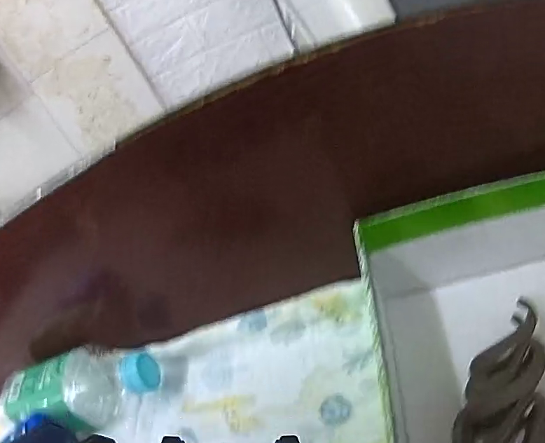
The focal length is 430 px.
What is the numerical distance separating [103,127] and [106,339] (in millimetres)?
537

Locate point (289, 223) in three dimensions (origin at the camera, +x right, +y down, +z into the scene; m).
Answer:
(0.010, 0.001, 0.255)

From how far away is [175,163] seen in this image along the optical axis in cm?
23.2

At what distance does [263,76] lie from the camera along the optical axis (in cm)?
20.8

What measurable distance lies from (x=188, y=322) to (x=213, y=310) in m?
0.02

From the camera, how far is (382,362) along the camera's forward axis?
0.554 ft

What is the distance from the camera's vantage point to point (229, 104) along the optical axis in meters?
0.21

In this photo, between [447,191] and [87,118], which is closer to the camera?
[447,191]

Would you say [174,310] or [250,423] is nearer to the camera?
[250,423]

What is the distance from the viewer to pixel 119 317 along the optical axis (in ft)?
0.96

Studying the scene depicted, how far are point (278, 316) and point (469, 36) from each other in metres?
0.21

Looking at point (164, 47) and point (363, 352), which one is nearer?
point (363, 352)

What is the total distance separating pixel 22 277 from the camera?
26.9 cm

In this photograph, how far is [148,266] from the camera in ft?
0.88

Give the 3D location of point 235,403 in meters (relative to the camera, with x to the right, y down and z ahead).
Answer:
(-0.023, 0.117, 0.260)

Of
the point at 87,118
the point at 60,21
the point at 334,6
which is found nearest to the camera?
the point at 334,6

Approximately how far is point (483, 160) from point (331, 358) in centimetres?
15.4

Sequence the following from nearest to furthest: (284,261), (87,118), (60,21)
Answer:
(284,261) < (60,21) < (87,118)

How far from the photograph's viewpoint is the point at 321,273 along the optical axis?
0.902 ft

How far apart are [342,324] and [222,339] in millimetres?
85

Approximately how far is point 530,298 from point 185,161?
219 millimetres

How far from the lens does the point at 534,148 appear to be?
22.5 cm

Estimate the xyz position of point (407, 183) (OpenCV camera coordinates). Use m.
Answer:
(0.077, -0.024, 0.241)
